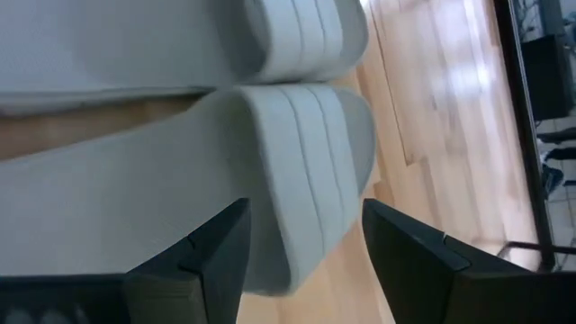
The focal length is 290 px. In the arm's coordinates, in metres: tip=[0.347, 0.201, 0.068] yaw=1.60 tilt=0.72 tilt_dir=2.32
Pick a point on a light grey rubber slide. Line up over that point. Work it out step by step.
Light grey rubber slide: at (93, 52)
Spot straight below the gripper: (291, 209)
Offset right in the image ≈ -0.074 m
Offset up in the image ≈ 0.072 m
Image right, in the arm's axes = (cos(yaw), sin(yaw)) = (cos(1.60), sin(1.60)) = (-0.029, 1.000)
Image up, in the arm's axes = (-sin(yaw), cos(yaw)) = (-1.000, -0.029)
Move = offset right × image right + offset up × image up = -0.074 × (-0.029, 1.000) + 0.072 × (-1.000, -0.029) = (-0.070, -0.076) m
Target = tip + move = (0.347, 0.201) + (-0.070, -0.076) = (0.277, 0.125) m
Length of the move = √((-0.070)² + (-0.076)²) = 0.103 m
Already lined up (within 0.02 m)? 0.103 ≥ 0.02, so no
